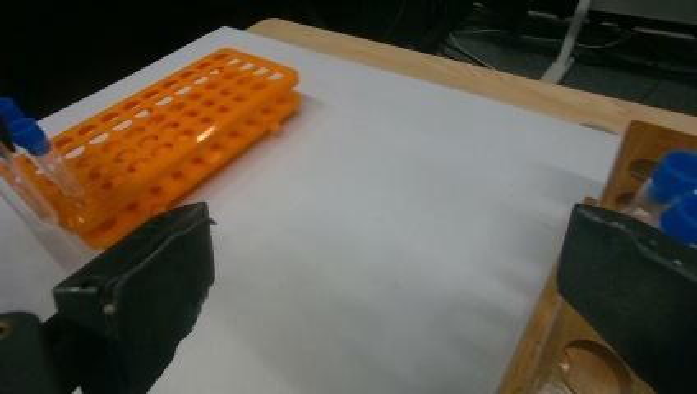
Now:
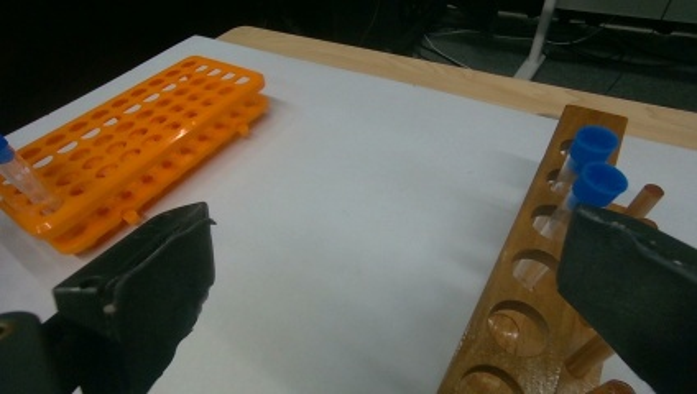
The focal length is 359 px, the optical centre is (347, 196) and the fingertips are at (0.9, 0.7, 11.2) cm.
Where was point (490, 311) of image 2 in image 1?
[561, 350]
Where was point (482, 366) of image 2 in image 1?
out of view
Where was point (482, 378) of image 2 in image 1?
out of view
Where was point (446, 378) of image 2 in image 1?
out of view
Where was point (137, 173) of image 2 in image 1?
[167, 168]
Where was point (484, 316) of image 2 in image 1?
[554, 355]
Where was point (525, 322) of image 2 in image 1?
[587, 359]
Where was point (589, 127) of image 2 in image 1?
[677, 152]
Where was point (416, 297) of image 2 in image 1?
[456, 317]
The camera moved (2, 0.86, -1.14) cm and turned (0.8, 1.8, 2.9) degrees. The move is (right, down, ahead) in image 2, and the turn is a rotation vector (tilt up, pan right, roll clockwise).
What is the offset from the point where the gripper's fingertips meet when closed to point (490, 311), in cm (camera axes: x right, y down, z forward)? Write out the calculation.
Match in image 1: (561, 350)
Lens distortion: small
Corrected for the turn = (561, 350) rotated by (-0.8, -1.8, -2.9) degrees = (555, 342)
Disparity in x = 555 − 490 = 65 px
Pixels from centre = 555 − 347 = 208 px
Depth = (focal length × move right − pixels from centre × move ahead) / disparity = (359 × 2 − 208 × (-1.14)) / 65 = (718 − (-237.12)) / 65 = 955.12 / 65 = 14.7 cm
Right of the camera = (x − centre x) × depth / focal length = (490 − 347) × 14.7 / 359 = 5.9 cm
Down from the camera = (y − centre y) × depth / focal length = (311 − 196) × 14.7 / 359 = 4.7 cm
Offset = (right, down, depth) − fingertips = (5.9, 4.7, 14.7) − (0.9, 0.7, 11.2) = (5.0, 4.0, 3.5) cm
Would the fingertips close on that exact spot? no
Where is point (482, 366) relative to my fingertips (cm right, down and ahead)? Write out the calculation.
Match in image 1: out of view, so can't triangulate
Depth ≈ 13.1 cm
Right of the camera = (x − centre x) × depth / focal length = (482 − 347) × 13.1 / 359 = 4.9 cm
Down from the camera = (y − centre y) × depth / focal length = (366 − 196) × 13.1 / 359 = 6.2 cm
Offset = (right, down, depth) − fingertips = (4.9, 6.2, 13.1) − (0.9, 0.7, 11.2) = (4.0, 5.5, 1.9) cm
Would the fingertips close on that exact spot? no
